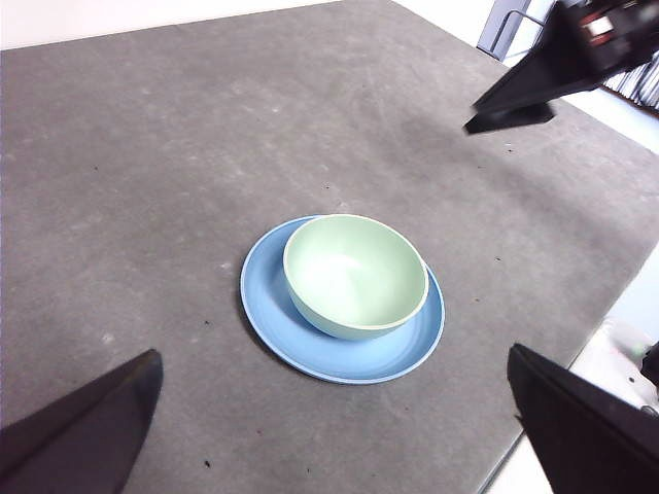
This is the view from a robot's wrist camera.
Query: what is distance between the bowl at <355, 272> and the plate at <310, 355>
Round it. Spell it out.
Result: Eleven centimetres
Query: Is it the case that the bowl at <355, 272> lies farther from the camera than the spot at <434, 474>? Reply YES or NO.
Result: YES
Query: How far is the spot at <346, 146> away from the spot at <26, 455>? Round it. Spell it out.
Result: Sixty-one centimetres
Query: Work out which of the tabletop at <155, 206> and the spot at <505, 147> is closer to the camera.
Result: The tabletop at <155, 206>
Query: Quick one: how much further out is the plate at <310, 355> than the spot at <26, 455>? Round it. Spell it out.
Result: Thirty-four centimetres
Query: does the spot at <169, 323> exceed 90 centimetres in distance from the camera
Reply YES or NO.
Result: NO
